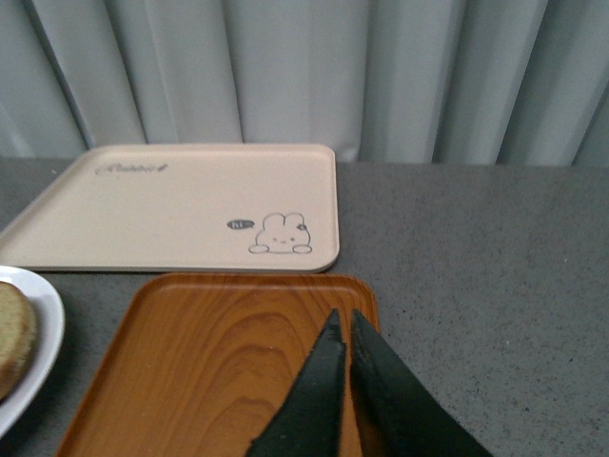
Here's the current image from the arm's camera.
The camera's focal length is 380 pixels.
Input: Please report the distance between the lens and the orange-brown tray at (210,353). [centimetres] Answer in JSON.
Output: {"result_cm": 31.7}
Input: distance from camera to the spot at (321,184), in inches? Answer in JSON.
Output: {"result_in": 20.5}
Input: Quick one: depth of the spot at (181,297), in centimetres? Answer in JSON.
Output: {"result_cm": 36.6}
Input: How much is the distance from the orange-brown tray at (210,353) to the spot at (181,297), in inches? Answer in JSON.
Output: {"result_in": 2.9}
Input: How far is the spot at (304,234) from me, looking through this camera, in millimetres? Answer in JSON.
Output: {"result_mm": 437}
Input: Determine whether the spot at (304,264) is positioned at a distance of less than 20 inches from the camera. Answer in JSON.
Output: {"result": true}
